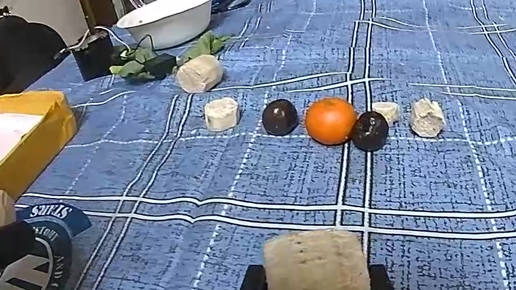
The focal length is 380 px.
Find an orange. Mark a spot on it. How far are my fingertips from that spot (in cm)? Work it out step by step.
Where the fingertips would meet: pixel (315, 286), depth ≈ 12.9 cm
Orange: pixel (329, 120), depth ≈ 25.0 cm
Ahead = object depth - fingertip depth = 25.0 - 12.9 = 12.1 cm
Right of the fingertips ≈ 1.0 cm
Down from the fingertips ≈ -7.8 cm
Straight-line distance = √(ahead² + right² + down²) = √(12.1² + 1.0² + (-7.8)²) = 14.4 cm
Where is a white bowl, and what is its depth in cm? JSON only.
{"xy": [177, 18], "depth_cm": 42.6}
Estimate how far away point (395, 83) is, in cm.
31.1
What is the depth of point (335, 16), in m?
0.45
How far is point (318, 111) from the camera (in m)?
0.25
